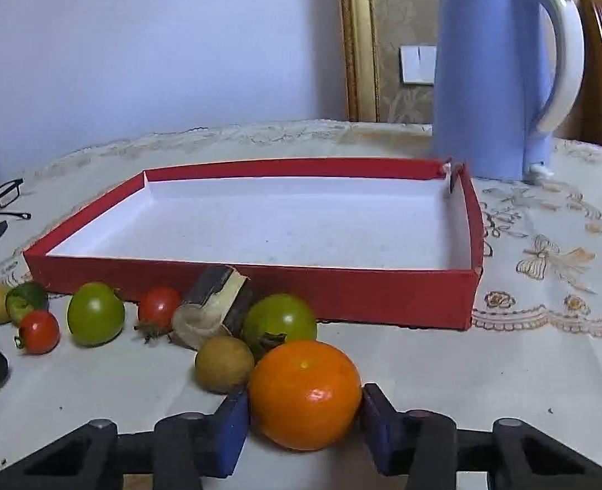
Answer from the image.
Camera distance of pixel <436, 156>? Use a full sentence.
Pixel <436, 156> sits 46.8cm from the camera.
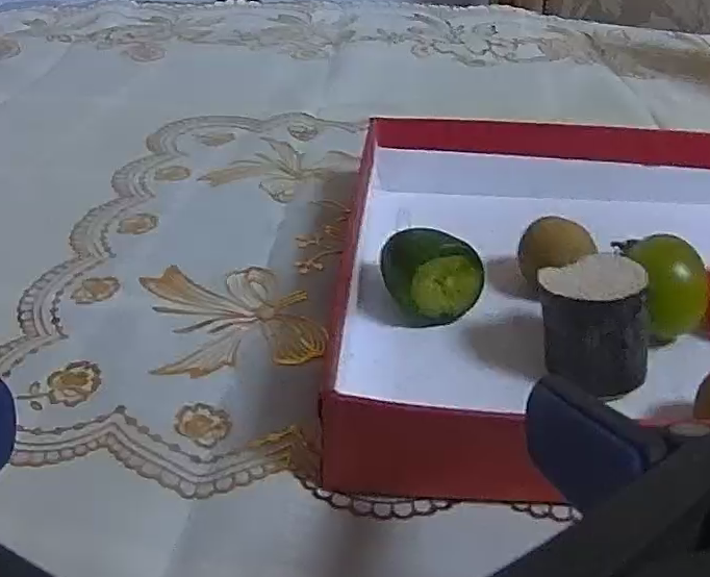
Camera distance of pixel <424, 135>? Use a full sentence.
Pixel <424, 135> sits 33.5cm from the camera.
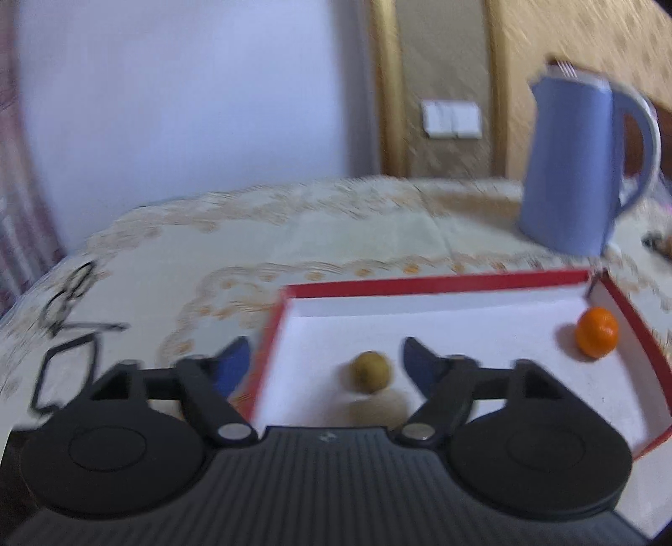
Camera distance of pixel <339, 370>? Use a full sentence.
Pixel <339, 370> sits 22.6cm from the camera.
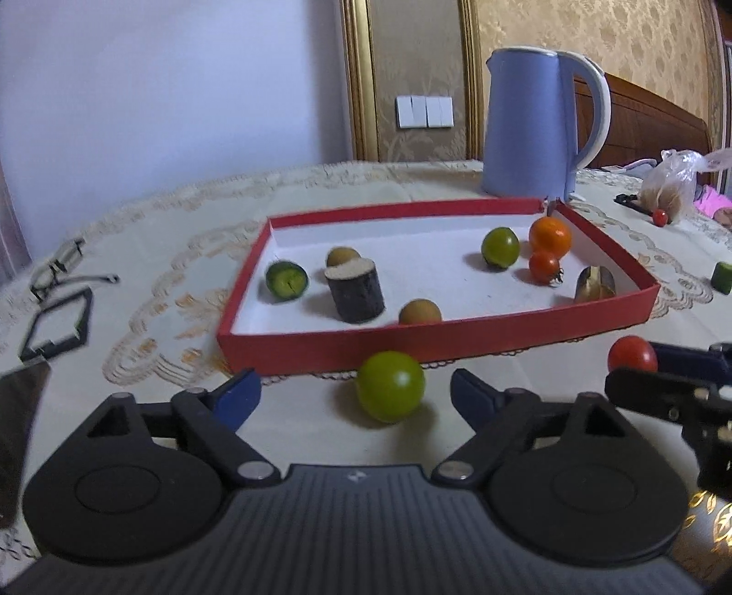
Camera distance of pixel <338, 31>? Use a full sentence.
Pixel <338, 31> sits 74.3cm from the camera.
